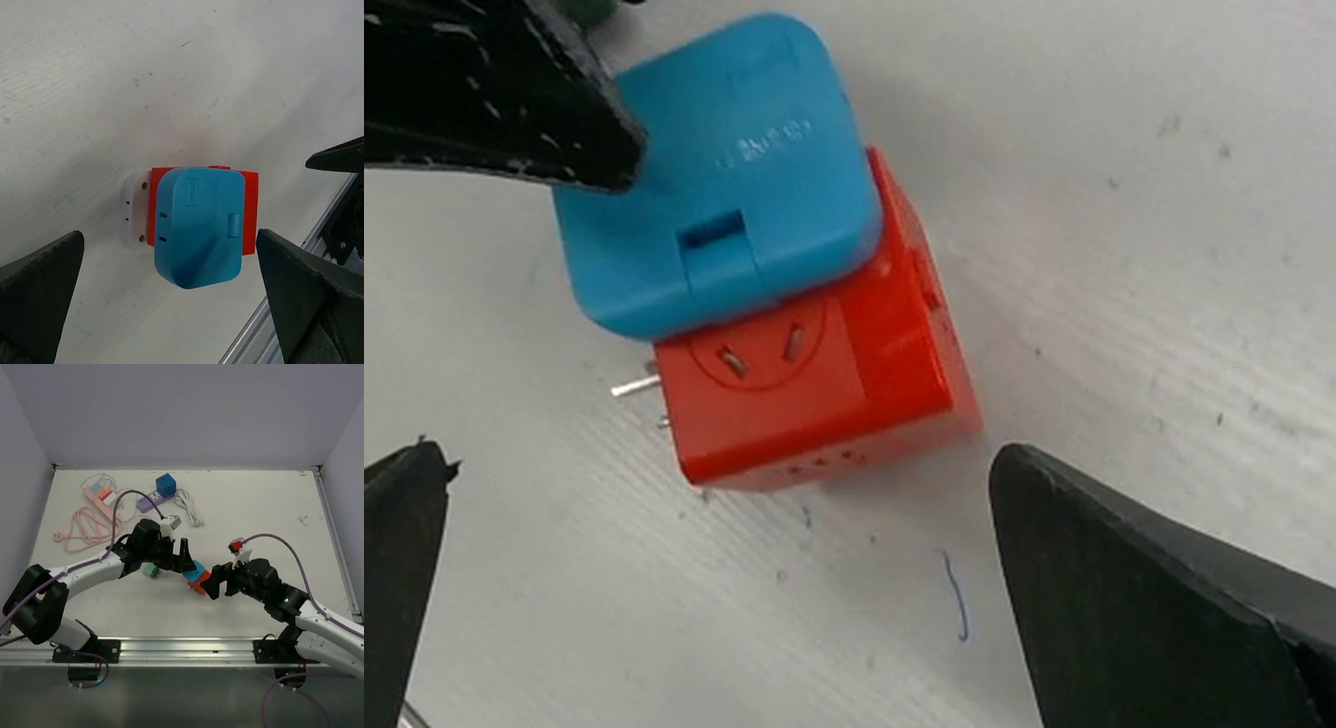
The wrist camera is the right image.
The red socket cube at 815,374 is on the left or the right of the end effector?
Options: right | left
right
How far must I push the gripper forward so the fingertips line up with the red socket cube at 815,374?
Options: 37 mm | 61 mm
37 mm
